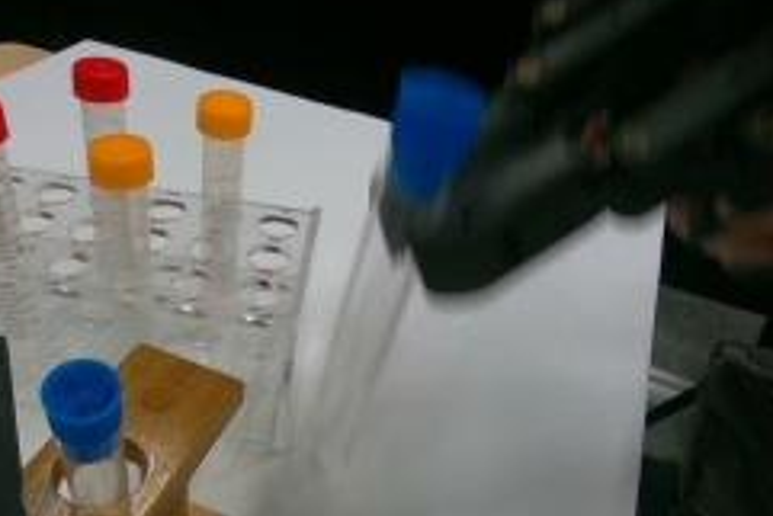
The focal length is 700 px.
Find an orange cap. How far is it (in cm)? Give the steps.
Location: (117, 152)
Opposite edges: (88, 163), (152, 163)
Size in the image = 152 - 88 = 64 px
Real size ≈ 2.0 cm
Depth = focal length × real size / size in the image = 700 × 2.0 / 64 = 21.9 cm
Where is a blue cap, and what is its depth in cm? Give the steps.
Location: (78, 389)
Opposite edges: (80, 360), (80, 459)
Size in the image = 459 - 360 = 99 px
Real size ≈ 2.1 cm
Depth = focal length × real size / size in the image = 700 × 2.1 / 99 = 14.8 cm
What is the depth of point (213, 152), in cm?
26.4
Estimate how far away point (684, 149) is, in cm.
13.5
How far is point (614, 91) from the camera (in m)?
0.173
